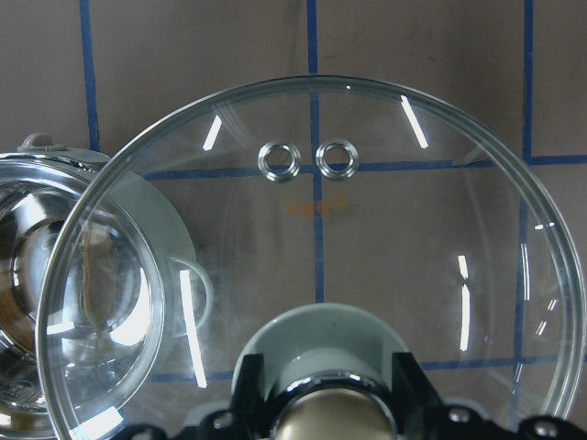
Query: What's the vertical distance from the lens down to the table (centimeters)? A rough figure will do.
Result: ~48 cm
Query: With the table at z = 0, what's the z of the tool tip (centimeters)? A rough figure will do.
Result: ~32 cm
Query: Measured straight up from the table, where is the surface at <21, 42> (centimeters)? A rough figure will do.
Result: ~0 cm
